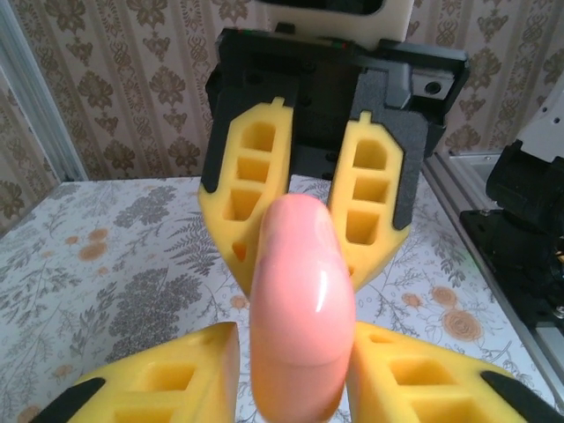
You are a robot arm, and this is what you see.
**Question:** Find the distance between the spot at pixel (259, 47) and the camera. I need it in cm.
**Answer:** 12.3 centimetres.

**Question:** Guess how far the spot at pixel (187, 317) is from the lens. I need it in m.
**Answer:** 0.396 metres.

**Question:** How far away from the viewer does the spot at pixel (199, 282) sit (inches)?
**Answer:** 17.4 inches.

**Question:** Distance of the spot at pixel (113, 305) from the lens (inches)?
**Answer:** 16.5 inches.

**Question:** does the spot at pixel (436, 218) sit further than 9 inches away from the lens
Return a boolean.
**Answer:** True

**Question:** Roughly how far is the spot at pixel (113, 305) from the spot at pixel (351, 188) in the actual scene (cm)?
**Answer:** 40.5 centimetres.

